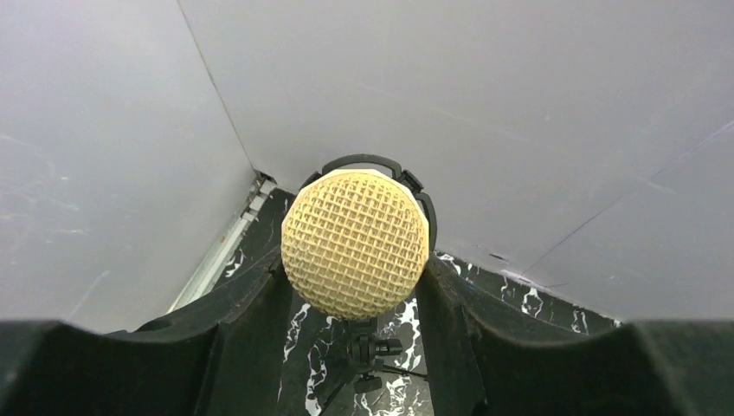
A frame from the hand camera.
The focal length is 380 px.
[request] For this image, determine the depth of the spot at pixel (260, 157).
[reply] 50.5 cm.
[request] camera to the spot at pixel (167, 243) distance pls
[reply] 42.9 cm.
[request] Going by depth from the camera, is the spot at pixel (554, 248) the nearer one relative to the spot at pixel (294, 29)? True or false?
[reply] False.
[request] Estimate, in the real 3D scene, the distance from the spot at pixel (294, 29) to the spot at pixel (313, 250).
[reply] 24.5 cm.
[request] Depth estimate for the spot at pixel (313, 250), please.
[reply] 11.4 cm.
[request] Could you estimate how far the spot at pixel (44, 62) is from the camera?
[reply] 24.2 cm.
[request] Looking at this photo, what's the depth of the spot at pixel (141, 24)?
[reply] 29.4 cm.
